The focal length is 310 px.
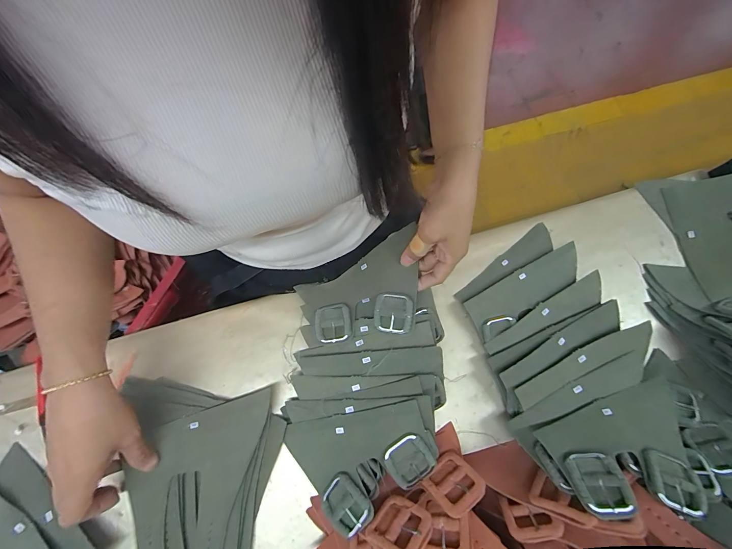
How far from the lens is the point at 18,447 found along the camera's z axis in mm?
345

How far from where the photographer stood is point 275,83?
0.540ft

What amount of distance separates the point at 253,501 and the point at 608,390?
1.310 ft

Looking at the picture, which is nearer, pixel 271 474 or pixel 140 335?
pixel 271 474

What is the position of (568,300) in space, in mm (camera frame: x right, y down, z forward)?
(244, 31, 373)

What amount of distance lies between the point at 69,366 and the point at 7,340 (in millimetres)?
395

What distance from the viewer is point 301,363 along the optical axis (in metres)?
0.36

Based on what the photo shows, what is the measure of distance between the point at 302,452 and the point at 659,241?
0.54 metres

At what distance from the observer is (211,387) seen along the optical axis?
368 mm

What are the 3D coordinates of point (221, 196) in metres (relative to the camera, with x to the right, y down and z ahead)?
(-0.090, -0.048, 0.192)

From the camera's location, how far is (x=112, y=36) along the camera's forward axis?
13.6cm

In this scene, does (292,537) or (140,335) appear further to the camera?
(140,335)

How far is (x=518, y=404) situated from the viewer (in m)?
0.34

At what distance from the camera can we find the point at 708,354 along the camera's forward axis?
1.190 ft

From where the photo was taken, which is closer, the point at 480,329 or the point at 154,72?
the point at 154,72

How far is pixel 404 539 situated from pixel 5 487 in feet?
1.37

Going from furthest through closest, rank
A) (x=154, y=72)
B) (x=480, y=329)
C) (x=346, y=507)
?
(x=480, y=329)
(x=346, y=507)
(x=154, y=72)

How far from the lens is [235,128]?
17.3 cm

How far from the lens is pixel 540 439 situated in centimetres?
30.6

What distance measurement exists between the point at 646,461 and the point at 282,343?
1.275 ft

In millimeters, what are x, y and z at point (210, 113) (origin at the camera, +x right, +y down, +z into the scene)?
(-84, -87, 166)

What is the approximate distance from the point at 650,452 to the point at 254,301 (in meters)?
0.45

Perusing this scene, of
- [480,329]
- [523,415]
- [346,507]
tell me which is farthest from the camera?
[480,329]
